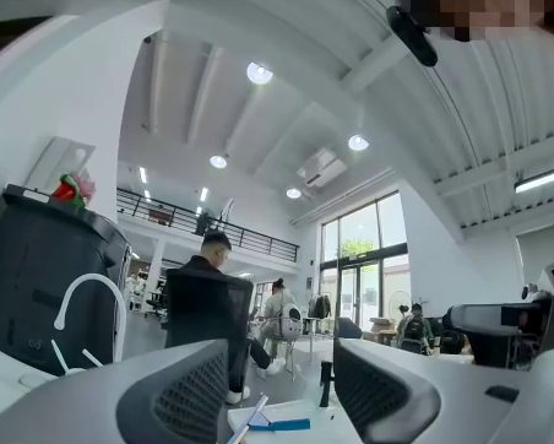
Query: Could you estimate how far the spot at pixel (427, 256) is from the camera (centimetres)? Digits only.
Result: 366.0
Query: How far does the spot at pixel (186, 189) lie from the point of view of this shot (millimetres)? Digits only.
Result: 6878
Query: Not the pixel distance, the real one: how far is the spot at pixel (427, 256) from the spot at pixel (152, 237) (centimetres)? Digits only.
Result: 799.0
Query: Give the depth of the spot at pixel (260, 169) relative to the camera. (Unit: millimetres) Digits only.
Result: 7393
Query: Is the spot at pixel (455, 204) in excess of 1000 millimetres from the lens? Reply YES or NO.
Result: YES
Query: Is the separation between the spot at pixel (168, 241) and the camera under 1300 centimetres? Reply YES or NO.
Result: YES
